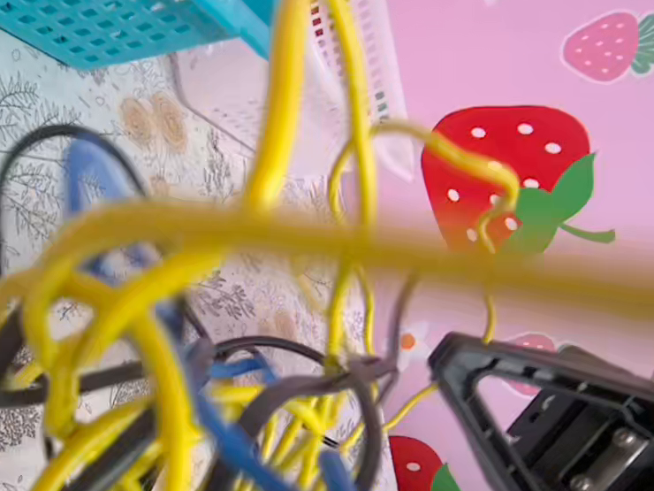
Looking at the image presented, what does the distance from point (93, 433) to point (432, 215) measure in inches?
27.93

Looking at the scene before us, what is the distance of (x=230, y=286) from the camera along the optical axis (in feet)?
1.38

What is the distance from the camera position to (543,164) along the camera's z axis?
2.482ft

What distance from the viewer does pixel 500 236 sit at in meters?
0.76

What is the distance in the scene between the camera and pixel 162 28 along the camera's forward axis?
11.12 inches

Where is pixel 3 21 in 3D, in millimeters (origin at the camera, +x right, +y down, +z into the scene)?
(-145, -93, 264)

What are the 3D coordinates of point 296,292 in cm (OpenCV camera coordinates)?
(-3.0, 4.1, 53.4)

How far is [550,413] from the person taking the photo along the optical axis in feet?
0.83

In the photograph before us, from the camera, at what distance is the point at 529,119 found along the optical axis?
2.533ft

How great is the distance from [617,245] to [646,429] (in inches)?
20.44

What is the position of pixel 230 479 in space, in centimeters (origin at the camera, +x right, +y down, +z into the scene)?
(-1.3, 2.9, 7.3)

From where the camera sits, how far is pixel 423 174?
800 mm

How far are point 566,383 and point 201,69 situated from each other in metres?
0.28

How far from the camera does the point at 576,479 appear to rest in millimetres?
233

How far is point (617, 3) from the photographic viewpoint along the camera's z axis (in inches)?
30.08
